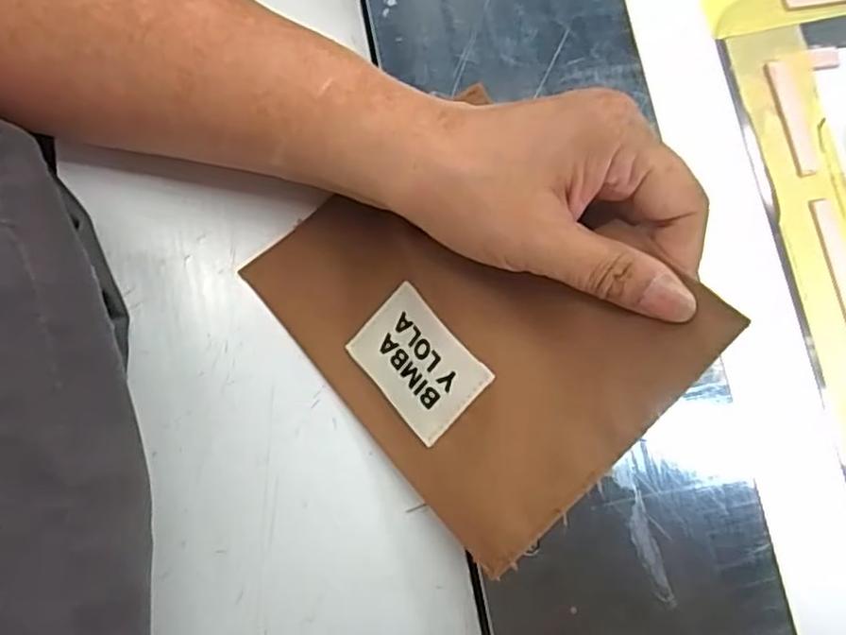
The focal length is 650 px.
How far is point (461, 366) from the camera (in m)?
0.259
